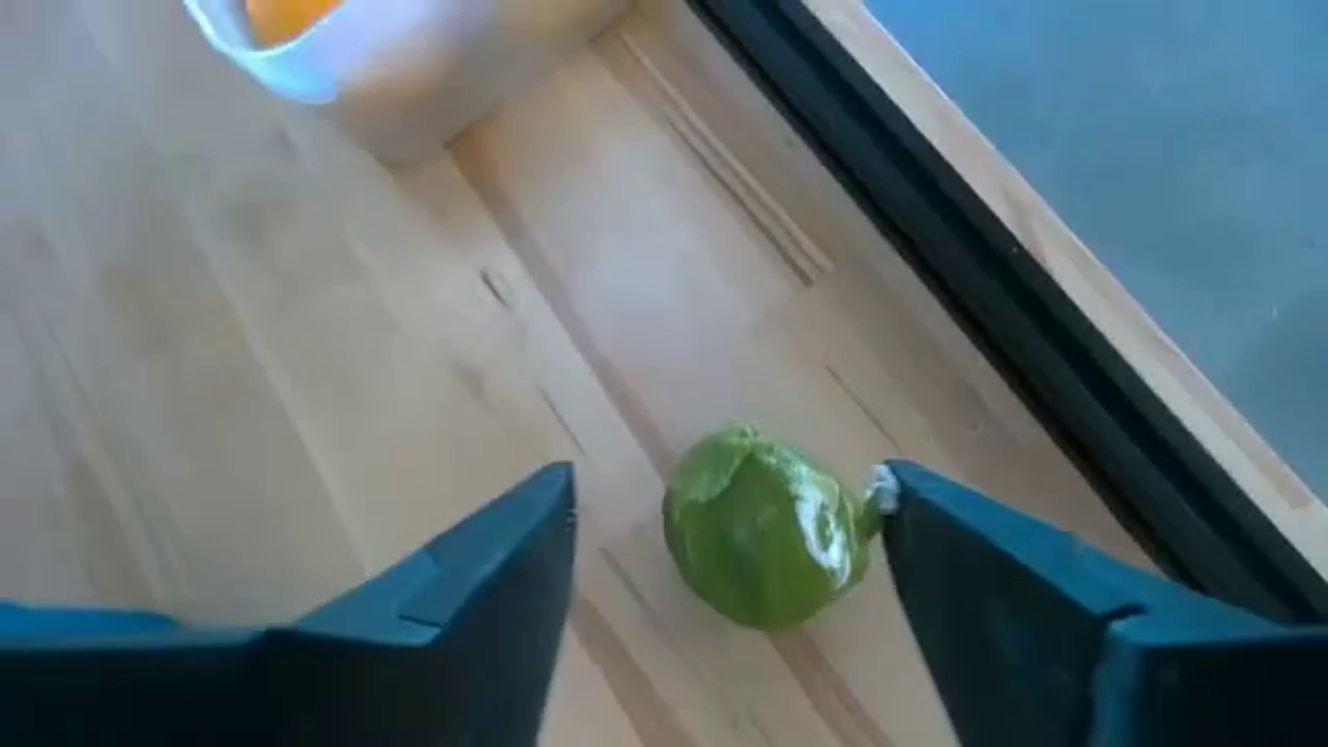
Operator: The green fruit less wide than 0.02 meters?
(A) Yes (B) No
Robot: B
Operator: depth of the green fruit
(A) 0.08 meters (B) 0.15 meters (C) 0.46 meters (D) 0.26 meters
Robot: B
